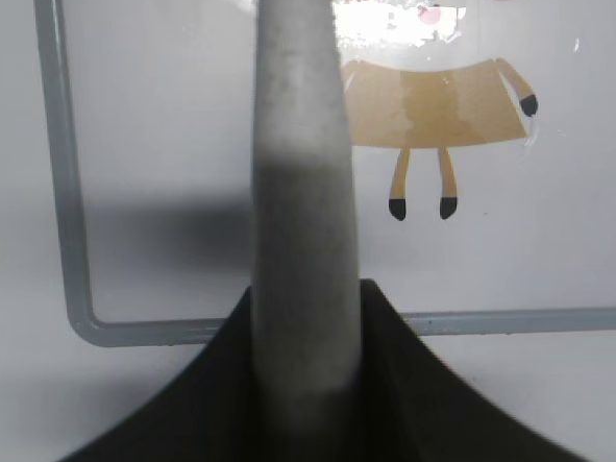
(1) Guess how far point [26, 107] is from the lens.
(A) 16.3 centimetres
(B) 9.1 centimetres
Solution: A
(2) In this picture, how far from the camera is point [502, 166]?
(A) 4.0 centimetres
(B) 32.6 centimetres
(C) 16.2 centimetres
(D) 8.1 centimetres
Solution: C
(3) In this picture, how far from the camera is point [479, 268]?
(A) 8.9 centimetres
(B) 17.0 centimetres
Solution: B
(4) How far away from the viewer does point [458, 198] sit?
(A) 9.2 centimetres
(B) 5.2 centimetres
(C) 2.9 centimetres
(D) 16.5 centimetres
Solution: D
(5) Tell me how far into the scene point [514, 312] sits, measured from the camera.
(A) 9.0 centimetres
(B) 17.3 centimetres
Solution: B
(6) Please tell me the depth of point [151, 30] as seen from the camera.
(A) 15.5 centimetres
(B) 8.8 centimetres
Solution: A
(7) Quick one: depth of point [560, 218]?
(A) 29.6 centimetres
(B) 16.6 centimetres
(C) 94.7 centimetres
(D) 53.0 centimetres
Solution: B
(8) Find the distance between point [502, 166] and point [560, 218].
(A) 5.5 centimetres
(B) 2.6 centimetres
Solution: B
